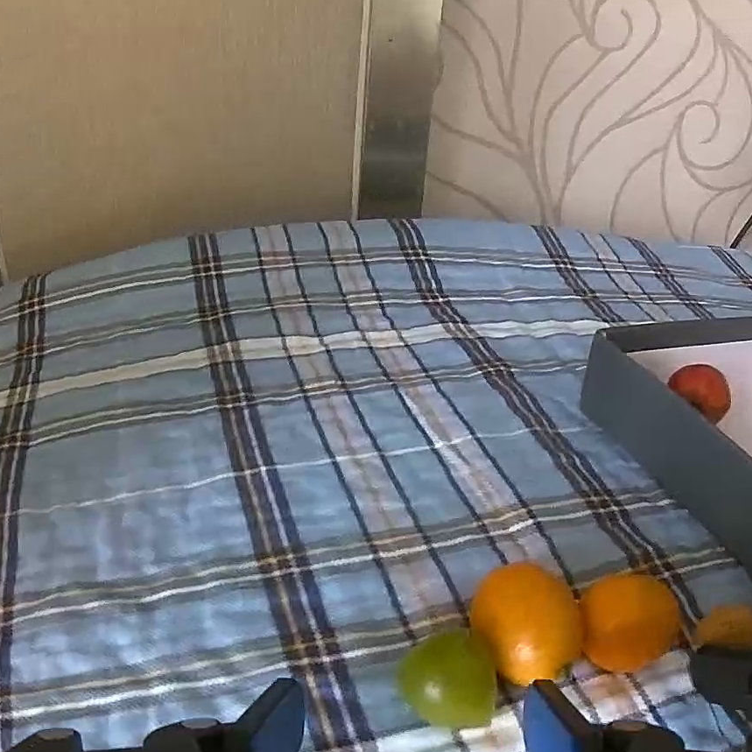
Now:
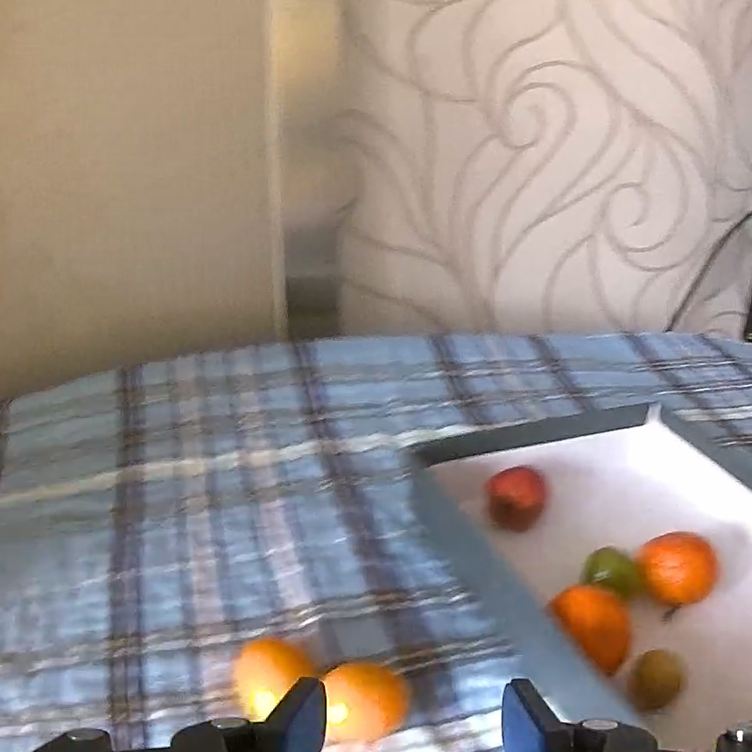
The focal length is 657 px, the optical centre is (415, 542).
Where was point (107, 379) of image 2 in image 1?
[170, 247]
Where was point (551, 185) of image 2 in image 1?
[631, 91]
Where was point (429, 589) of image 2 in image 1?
[633, 492]
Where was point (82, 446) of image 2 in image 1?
[152, 321]
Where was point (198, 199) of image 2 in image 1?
[275, 59]
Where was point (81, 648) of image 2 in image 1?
[217, 569]
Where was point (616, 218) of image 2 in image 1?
[688, 134]
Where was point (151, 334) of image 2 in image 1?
[204, 209]
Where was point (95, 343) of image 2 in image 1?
[136, 217]
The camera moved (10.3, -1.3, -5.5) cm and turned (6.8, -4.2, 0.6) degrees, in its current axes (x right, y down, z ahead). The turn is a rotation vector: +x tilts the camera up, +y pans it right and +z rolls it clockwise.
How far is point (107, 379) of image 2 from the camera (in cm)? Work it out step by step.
In image 1: (170, 247)
Lens distortion: too large to triangulate
Depth: about 42.5 cm
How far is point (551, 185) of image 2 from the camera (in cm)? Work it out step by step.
In image 1: (631, 91)
Lens distortion: too large to triangulate
Depth: about 57.9 cm
